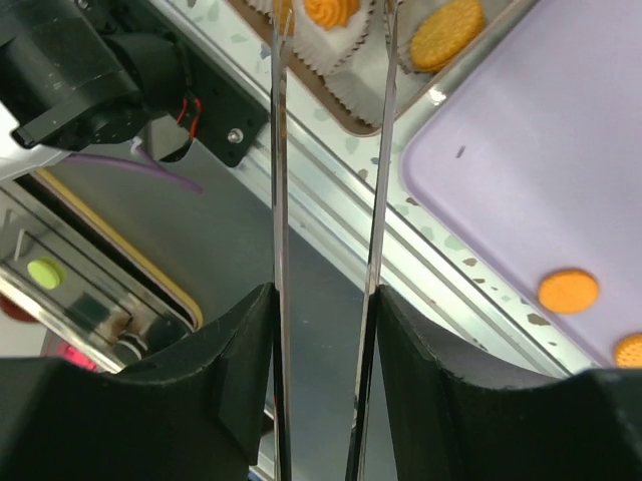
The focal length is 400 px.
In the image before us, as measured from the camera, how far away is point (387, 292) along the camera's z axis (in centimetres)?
13.4

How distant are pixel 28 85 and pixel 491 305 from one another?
0.376 m

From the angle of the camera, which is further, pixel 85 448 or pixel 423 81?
pixel 423 81

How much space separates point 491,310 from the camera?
36.0 cm

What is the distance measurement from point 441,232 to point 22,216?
1.625 ft

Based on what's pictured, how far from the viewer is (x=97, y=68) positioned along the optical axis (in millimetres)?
236

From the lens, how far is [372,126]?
28.8 centimetres

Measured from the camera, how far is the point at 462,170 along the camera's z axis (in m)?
0.303

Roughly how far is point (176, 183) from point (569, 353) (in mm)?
419

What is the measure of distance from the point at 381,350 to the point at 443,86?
217mm

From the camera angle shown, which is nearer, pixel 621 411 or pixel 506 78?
pixel 621 411

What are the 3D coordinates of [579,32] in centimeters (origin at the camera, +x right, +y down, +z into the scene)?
(15.1, -12.9, 23.4)

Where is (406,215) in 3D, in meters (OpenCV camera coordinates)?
(0.068, -0.027, 0.344)

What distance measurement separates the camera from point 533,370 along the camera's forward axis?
0.376 metres

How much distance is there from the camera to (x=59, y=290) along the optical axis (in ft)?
1.779

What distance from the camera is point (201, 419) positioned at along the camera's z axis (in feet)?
0.206

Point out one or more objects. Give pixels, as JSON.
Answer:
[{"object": "swirl", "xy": [331, 10]}]

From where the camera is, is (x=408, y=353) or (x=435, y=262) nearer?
(x=408, y=353)
